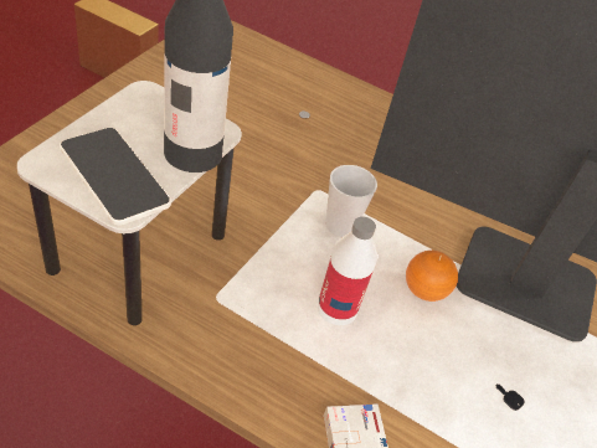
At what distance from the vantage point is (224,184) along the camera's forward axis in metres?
0.995

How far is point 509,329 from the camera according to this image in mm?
1044

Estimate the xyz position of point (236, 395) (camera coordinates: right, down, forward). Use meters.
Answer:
(-0.083, 0.229, 0.895)

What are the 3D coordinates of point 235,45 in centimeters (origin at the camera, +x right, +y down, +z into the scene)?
(-13.6, -38.2, 147.5)

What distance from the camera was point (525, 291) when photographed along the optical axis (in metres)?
1.090

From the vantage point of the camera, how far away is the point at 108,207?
2.623 ft

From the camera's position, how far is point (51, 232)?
0.927m

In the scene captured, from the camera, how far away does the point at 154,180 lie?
843 mm

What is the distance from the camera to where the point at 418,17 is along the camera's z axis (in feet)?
2.987

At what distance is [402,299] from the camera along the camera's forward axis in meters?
1.053

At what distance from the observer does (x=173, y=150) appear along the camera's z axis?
85.9 cm

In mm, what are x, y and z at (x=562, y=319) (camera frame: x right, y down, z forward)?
(419, 152, 1062)
